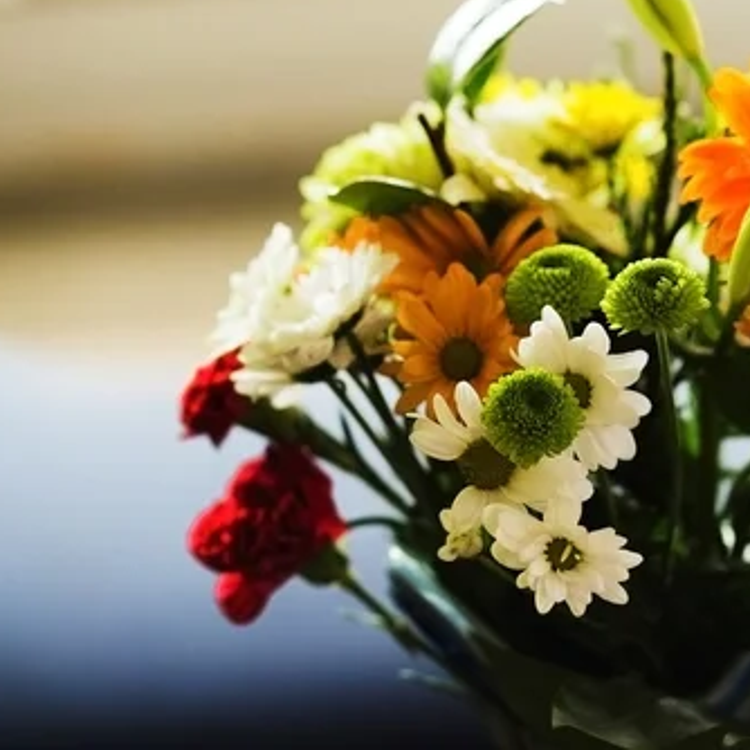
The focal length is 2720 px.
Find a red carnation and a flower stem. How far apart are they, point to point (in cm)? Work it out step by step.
Red carnation: at (268, 528), depth ≈ 84.6 cm
Flower stem: at (672, 443), depth ≈ 79.8 cm
Difference across the image ≈ 12.9 cm
Depth difference = 84.6 − 79.8 = 4.8 cm
Straight-line distance = √(difference across the image² + depth difference²) = √(12.9² + 4.8²) = 13.8 cm
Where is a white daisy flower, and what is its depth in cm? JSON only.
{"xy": [302, 311], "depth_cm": 81.1}
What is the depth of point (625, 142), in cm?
87.5
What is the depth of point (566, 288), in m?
0.774
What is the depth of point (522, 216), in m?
0.820
